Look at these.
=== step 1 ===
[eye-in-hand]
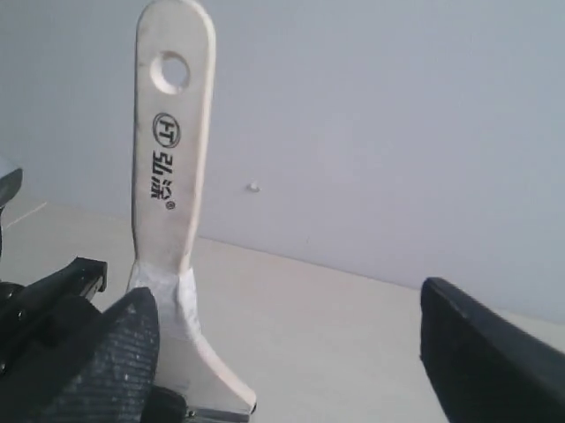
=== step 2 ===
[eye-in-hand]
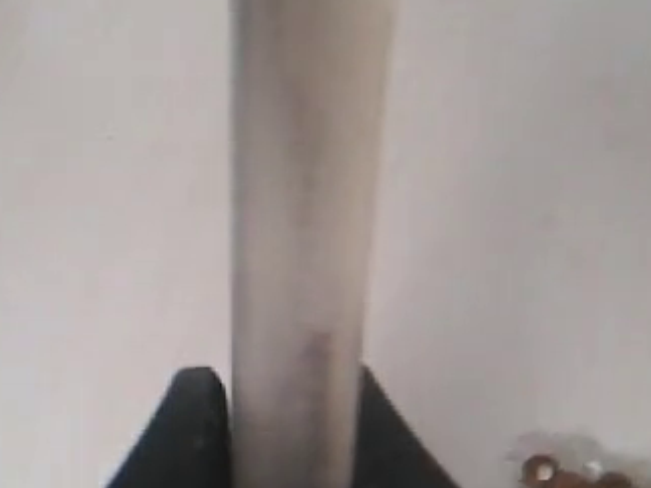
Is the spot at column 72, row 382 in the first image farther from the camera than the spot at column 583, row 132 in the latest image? no
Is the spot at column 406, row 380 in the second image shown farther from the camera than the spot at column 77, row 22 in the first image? no
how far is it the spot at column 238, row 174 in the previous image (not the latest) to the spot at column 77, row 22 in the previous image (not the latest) 0.34 m
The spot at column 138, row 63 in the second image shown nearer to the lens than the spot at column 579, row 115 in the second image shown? no
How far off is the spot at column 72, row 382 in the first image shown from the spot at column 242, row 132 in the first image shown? 0.57 m
